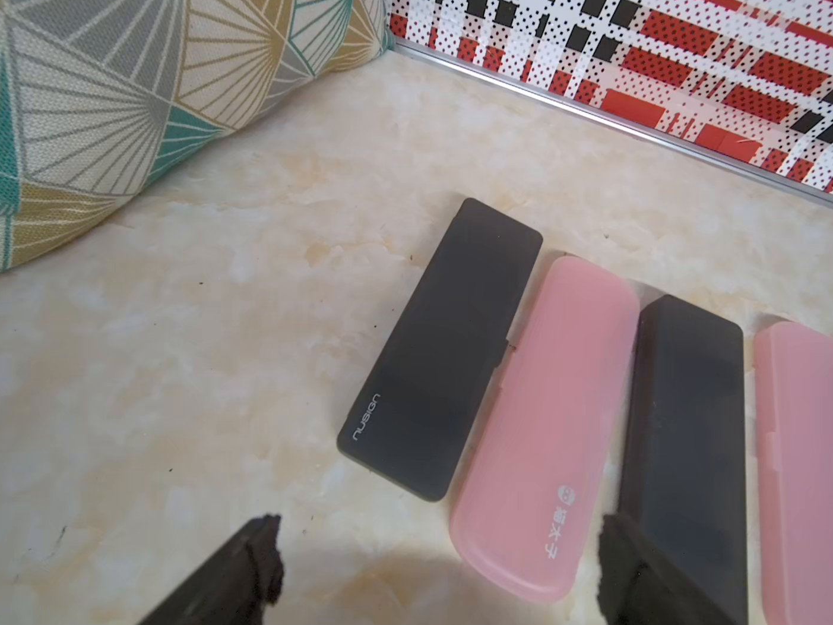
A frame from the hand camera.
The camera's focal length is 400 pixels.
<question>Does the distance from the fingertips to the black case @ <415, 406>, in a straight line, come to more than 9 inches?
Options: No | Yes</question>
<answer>No</answer>
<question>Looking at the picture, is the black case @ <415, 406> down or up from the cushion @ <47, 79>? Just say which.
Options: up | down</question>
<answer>down</answer>
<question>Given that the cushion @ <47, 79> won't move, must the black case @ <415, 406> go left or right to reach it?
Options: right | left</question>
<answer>left</answer>
